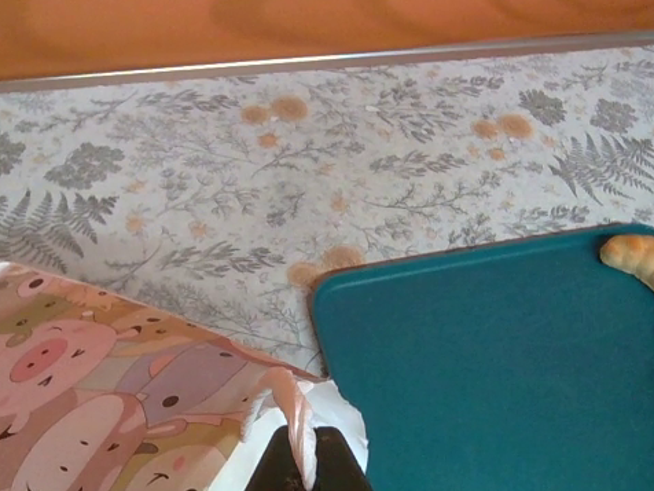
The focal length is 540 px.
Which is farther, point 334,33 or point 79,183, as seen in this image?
point 334,33

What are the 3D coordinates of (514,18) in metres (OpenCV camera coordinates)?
(0.247, -0.299, 0.731)

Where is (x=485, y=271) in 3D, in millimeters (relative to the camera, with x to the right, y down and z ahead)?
(146, 25, 504)

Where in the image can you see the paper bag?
(62, 420)

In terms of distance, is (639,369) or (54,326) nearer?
(54,326)

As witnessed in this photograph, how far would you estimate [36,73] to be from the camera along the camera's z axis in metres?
0.579

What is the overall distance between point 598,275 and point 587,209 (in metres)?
0.087

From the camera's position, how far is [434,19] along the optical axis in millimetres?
692

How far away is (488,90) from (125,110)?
0.421m

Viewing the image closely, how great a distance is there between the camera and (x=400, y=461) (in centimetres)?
39.4

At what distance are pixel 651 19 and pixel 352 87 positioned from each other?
1.631 feet

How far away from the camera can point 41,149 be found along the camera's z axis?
50.8 cm

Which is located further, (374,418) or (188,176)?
(188,176)

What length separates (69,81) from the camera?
0.567 meters

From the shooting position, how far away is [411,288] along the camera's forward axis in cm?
48.1

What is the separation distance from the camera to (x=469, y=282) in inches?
19.45

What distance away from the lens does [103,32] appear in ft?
1.863
